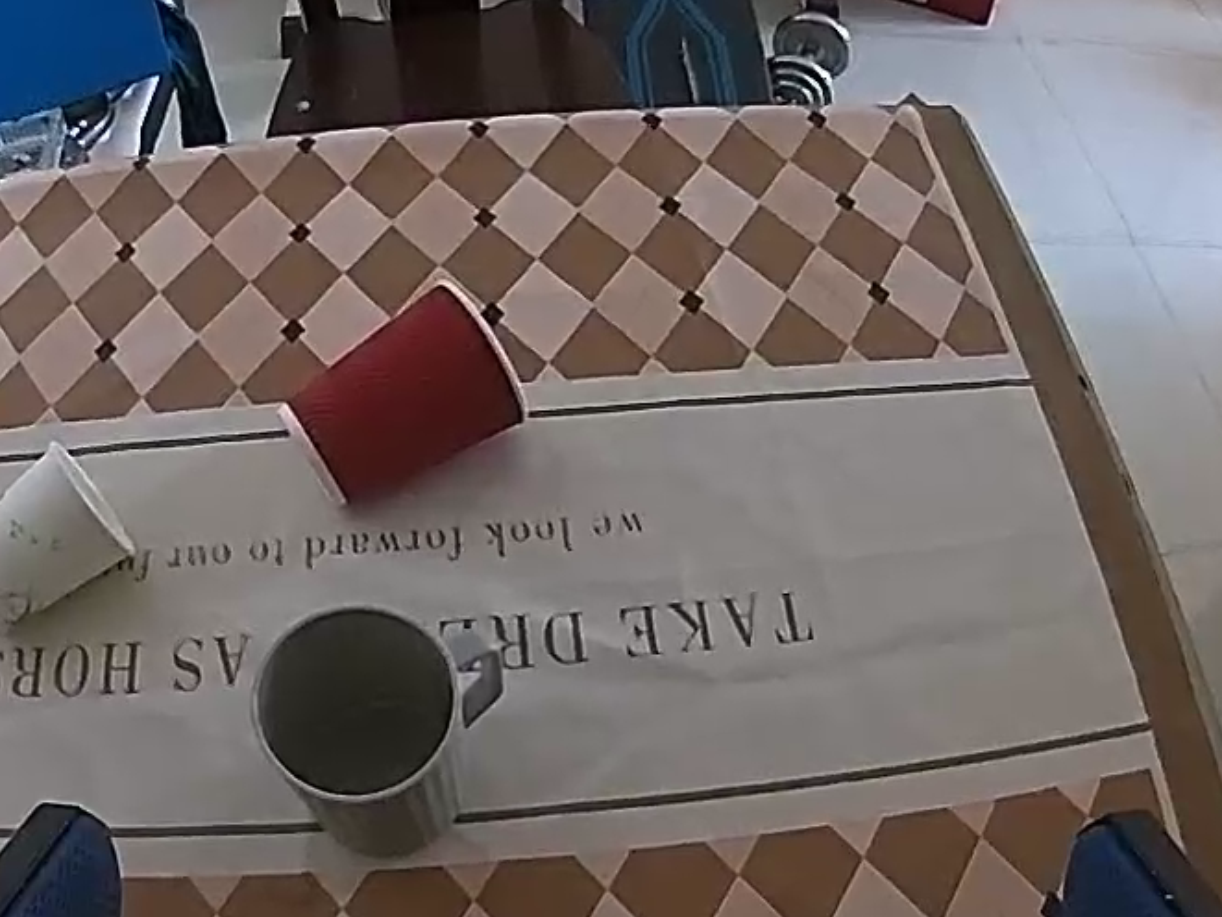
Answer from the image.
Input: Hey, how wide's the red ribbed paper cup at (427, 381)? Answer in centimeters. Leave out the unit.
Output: 7.4
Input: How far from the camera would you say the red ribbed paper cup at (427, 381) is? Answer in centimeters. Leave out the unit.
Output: 56.8
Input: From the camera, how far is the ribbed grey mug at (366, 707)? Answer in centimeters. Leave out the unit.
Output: 49.2
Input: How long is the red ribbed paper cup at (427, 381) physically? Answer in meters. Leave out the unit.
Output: 0.110
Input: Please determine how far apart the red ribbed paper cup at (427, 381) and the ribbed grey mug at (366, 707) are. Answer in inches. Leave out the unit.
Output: 6.7
